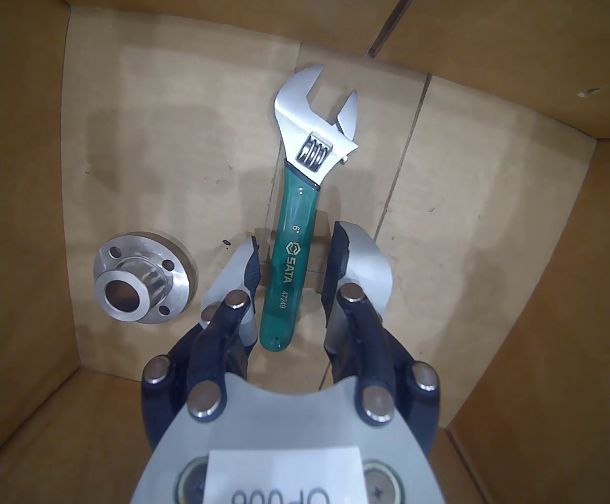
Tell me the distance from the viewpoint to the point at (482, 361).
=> 0.166 m
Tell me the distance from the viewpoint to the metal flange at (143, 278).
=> 0.117 m
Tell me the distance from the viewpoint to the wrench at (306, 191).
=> 0.119 m
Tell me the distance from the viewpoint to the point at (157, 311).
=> 0.138 m
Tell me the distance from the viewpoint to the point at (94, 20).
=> 0.104 m
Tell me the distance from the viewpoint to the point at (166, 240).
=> 0.135 m
